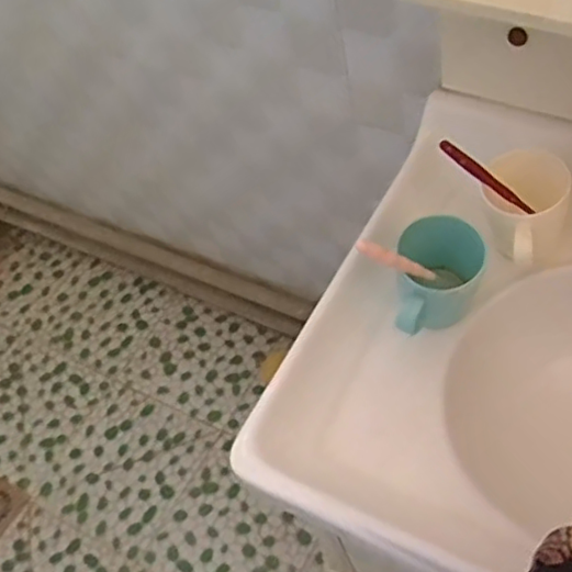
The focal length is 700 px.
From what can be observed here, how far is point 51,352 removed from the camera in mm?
1757

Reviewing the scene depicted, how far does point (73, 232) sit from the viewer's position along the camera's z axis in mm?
1772

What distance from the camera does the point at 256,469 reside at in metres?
0.62

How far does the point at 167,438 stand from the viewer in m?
1.57

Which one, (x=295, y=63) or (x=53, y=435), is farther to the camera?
(x=53, y=435)

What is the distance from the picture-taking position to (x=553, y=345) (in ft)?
2.36

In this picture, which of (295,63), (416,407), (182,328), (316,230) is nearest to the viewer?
(416,407)

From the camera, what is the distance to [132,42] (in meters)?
1.07

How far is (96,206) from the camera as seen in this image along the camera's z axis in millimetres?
1647

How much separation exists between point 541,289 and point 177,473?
1027 mm

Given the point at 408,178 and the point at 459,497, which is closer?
the point at 459,497

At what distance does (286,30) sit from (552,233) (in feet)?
1.36

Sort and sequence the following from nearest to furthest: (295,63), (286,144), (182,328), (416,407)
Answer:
(416,407), (295,63), (286,144), (182,328)

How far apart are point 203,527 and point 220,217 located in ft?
2.02

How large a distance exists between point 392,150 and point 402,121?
2.16 inches

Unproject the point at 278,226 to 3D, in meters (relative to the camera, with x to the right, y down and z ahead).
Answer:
(-0.011, -0.106, 1.264)

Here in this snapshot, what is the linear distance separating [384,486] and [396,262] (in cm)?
20.4

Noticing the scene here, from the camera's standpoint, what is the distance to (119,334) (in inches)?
68.67

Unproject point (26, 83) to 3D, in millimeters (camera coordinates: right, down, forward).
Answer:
(-473, -374, 1358)

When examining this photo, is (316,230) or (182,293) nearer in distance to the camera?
(316,230)

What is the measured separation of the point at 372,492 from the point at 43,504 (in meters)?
1.13

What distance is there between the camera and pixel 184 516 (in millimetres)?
1466

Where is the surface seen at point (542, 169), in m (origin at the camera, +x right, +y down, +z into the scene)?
(0.262, -0.119, 0.689)
